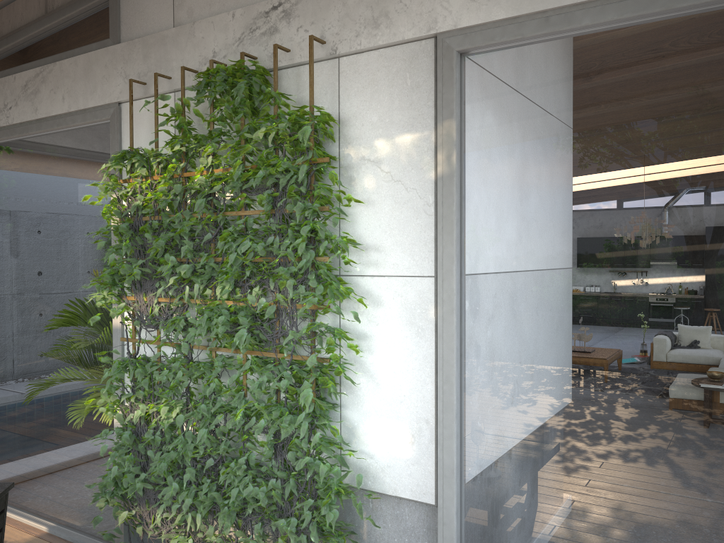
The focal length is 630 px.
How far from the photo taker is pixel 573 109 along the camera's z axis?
2265 millimetres

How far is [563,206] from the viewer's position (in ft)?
7.52

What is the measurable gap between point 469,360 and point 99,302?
6.71 ft

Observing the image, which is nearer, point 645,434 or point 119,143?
point 645,434

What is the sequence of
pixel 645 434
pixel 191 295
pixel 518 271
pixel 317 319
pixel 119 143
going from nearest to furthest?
pixel 645 434
pixel 518 271
pixel 317 319
pixel 191 295
pixel 119 143

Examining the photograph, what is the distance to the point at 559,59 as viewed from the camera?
2287 mm

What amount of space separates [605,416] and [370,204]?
4.11ft

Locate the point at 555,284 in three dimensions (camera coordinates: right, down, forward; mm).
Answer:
(713, 48, 2312)

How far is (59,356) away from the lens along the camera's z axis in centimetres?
400

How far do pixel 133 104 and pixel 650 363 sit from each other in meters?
2.94

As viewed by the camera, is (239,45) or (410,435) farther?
(239,45)

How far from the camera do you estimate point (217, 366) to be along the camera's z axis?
2939 millimetres

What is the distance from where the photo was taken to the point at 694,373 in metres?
2.07

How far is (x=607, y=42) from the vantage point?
2.20 metres

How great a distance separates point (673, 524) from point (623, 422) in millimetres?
364

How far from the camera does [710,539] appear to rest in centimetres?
206

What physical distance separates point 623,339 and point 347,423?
1.23 meters

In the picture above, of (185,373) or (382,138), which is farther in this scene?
(185,373)

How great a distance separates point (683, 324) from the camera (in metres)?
2.09

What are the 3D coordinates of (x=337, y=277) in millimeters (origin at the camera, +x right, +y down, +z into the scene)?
(-106, 26, 2719)

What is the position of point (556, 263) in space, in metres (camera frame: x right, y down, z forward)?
(0.71, -0.03, 2.31)

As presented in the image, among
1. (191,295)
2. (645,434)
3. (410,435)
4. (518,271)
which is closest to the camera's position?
(645,434)

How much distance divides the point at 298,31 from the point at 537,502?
2237 mm
